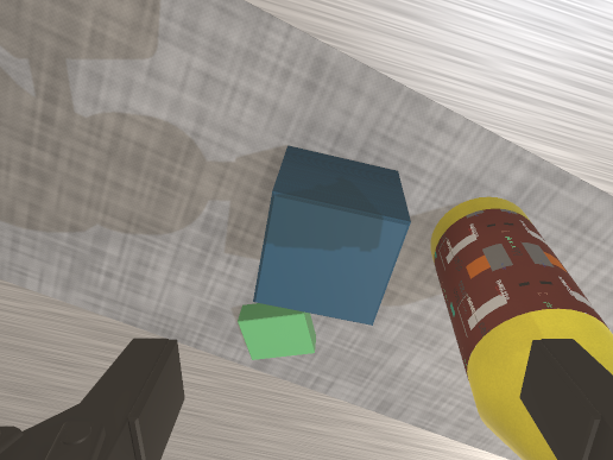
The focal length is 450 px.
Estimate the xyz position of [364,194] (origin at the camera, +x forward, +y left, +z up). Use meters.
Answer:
(0.212, -0.027, 0.017)

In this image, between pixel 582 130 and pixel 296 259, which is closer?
pixel 296 259

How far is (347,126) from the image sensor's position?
0.24 m

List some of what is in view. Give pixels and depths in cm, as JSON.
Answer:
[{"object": "bottle", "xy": [501, 322], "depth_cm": 17.2}, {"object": "block", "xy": [332, 237], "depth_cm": 20.3}]

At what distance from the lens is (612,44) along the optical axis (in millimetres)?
212

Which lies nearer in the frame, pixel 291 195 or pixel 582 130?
pixel 291 195

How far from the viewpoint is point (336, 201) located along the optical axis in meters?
0.20

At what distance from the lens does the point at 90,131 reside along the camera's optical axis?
25.4 cm

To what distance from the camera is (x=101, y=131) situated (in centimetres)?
25.3

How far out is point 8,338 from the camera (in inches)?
13.32

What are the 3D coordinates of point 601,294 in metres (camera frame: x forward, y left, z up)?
(0.279, -0.190, -0.041)

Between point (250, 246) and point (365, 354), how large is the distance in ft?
0.38

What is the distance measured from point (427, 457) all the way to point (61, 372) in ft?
1.00

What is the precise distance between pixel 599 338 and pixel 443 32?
0.495ft

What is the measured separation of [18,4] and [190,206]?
0.12 meters

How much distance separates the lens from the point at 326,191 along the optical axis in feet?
0.68

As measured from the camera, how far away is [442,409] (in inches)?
13.49
